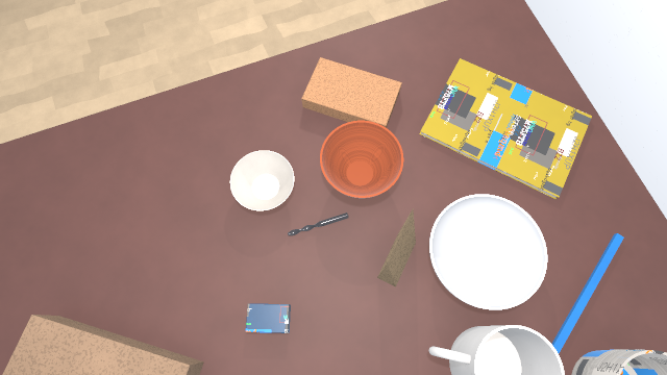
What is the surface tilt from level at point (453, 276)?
34°
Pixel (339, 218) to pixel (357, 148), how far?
10.5 centimetres
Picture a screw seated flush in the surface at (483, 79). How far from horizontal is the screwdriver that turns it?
90°
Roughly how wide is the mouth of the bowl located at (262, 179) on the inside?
8.6 centimetres
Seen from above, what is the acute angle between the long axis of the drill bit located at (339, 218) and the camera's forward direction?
75°
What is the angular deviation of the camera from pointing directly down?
19°
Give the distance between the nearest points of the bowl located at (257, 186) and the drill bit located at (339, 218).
4.2 centimetres
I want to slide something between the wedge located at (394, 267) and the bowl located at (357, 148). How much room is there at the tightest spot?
4.8 centimetres
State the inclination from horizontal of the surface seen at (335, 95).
0°
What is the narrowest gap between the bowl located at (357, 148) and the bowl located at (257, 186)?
4.3 centimetres
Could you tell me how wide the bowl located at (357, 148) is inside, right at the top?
10.5 centimetres
